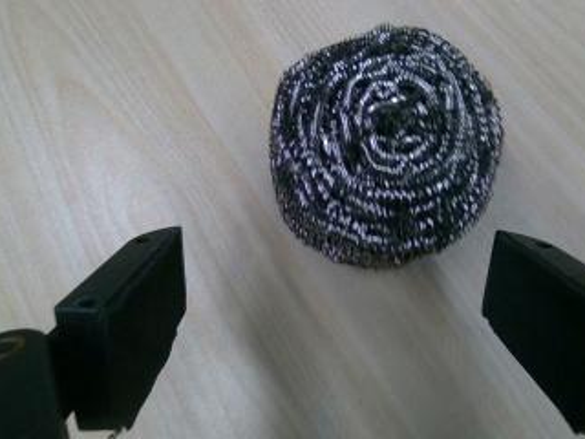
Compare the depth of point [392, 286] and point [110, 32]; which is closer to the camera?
point [392, 286]
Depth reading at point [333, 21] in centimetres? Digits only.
13.8
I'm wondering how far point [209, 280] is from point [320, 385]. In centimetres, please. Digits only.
4.7
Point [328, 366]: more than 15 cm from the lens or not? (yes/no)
No.
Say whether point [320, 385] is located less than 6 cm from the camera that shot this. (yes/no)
No.
